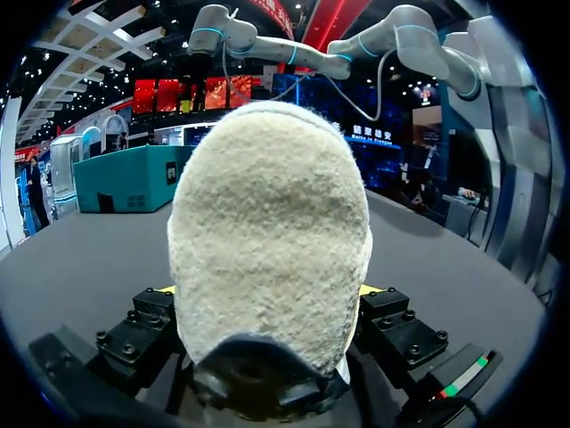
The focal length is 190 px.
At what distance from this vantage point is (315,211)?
5.2 cm

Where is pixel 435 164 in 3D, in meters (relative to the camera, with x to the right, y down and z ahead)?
(2.329, -0.706, 1.983)

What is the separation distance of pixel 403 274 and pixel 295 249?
0.183 metres

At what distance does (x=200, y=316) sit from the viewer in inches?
1.91

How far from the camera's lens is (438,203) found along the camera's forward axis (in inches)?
75.69

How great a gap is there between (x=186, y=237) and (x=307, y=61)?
0.711m

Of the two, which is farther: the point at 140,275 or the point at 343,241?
the point at 140,275

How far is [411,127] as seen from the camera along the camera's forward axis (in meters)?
2.456

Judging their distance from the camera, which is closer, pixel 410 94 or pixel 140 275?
pixel 140 275

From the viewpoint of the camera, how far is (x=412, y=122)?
2.409m

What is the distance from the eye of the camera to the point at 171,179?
0.414m

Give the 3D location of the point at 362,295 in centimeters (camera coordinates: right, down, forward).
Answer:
(4.3, 4.2, 8.1)

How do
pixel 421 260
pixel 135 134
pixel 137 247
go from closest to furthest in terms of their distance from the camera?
pixel 421 260
pixel 137 247
pixel 135 134

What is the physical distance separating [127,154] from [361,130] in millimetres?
2730

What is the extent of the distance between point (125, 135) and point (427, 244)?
6554 mm

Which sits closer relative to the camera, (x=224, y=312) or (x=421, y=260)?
(x=224, y=312)

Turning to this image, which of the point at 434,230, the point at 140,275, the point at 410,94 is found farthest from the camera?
the point at 410,94

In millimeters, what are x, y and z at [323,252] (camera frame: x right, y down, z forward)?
(13, 11, 51)

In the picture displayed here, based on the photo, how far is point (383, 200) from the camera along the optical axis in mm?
480

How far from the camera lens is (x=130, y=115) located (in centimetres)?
371.5

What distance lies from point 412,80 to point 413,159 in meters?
1.473

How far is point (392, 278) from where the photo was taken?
6.28 inches

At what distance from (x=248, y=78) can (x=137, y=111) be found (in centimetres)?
338.3
